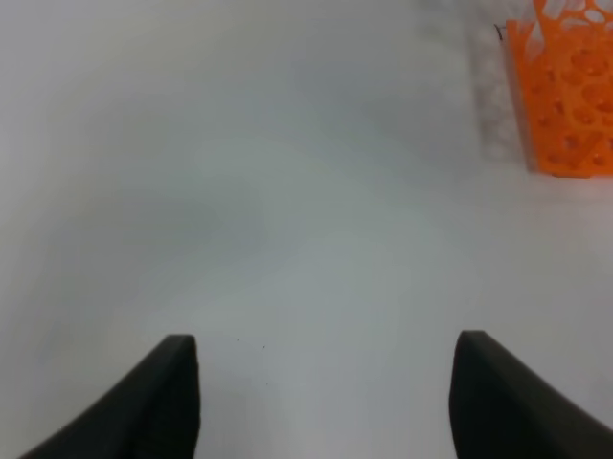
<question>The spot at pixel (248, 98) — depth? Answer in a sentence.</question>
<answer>I'd say 0.471 m.</answer>
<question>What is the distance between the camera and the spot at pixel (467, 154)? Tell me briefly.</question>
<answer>0.459 m.</answer>
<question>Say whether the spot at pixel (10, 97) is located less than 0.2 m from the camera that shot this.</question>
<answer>No</answer>
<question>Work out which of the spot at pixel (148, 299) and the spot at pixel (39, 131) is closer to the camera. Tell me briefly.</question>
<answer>the spot at pixel (148, 299)</answer>
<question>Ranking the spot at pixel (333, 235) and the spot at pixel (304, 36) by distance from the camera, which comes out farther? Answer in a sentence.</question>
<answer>The spot at pixel (304, 36) is further away.</answer>
